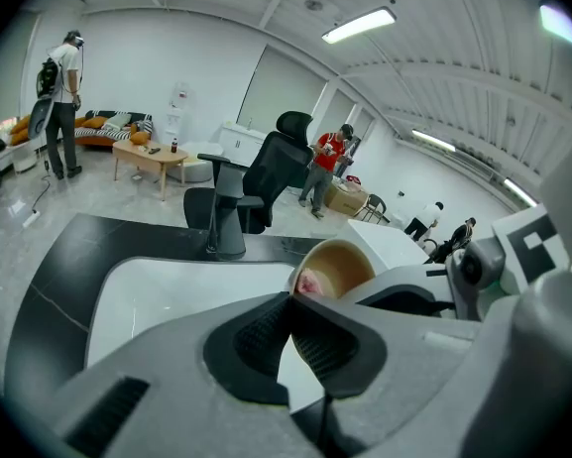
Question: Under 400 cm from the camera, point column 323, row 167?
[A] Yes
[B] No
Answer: A

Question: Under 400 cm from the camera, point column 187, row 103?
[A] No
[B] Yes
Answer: B

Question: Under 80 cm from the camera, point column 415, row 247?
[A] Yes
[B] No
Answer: B

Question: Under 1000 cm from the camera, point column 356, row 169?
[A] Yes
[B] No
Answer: A

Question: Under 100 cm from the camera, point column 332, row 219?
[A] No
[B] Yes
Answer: A

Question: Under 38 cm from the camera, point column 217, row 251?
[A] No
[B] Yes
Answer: B

